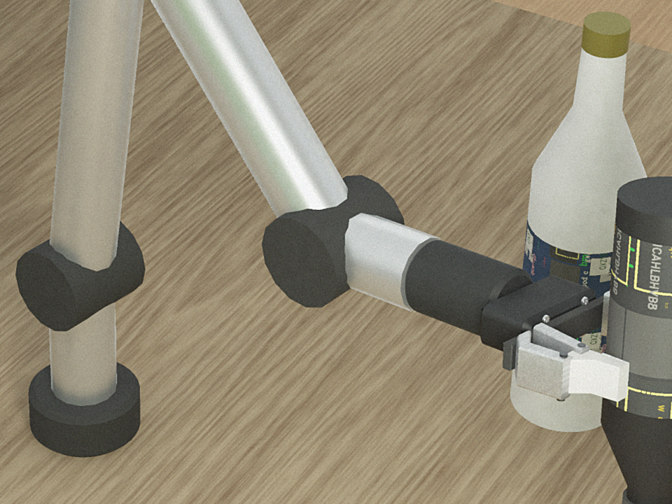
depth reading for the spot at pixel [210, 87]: 4ft
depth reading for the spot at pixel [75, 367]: 5ft
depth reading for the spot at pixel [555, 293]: 4ft
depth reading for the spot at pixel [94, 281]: 5ft
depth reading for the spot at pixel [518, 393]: 5ft
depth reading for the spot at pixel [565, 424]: 5ft
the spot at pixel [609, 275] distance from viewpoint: 5ft
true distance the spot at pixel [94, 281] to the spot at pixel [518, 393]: 1ft
